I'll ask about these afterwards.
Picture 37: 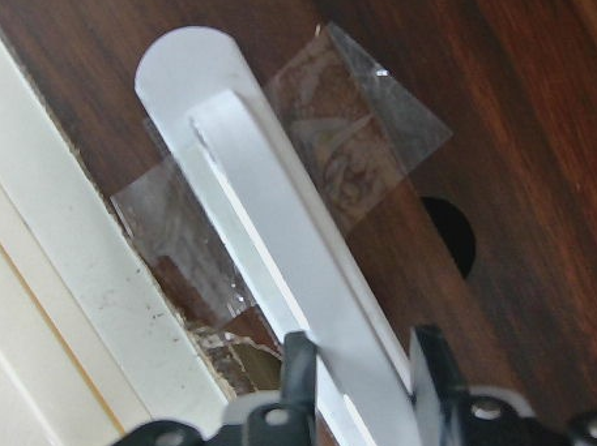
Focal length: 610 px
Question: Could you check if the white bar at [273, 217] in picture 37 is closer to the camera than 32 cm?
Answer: Yes

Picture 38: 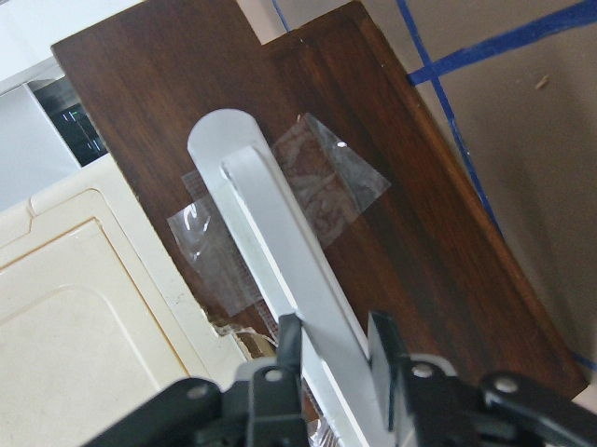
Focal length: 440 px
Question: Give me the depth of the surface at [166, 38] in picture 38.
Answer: 19.3 cm

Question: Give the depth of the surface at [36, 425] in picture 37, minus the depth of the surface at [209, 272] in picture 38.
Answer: 4.2 cm

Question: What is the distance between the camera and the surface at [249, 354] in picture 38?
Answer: 23.6 cm

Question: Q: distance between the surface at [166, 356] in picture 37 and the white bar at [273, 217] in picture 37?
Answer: 10.6 cm

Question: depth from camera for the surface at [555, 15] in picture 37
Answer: 22.9 cm

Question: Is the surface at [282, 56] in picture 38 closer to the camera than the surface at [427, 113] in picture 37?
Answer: No

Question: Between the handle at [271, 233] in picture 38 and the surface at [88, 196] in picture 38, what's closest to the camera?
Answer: The handle at [271, 233] in picture 38

